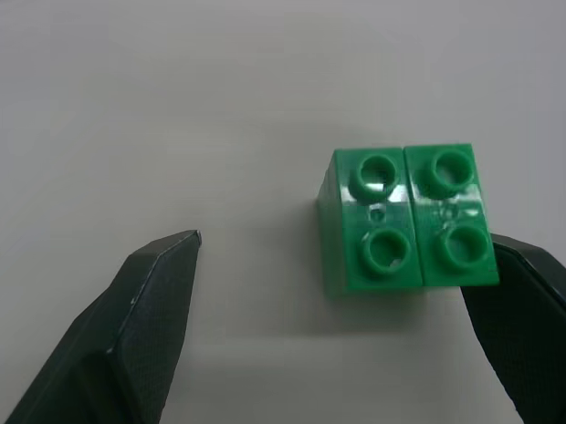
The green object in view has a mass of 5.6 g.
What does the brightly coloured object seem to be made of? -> It seems to be made of shiny plastic.
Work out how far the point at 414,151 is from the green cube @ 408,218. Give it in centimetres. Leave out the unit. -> 1.6
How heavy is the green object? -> 5.6 g
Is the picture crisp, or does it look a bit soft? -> It looks a bit soft, without crisp fine detail.
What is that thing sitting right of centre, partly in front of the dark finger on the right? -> It looks like a pair of green toy building bricks side by side.
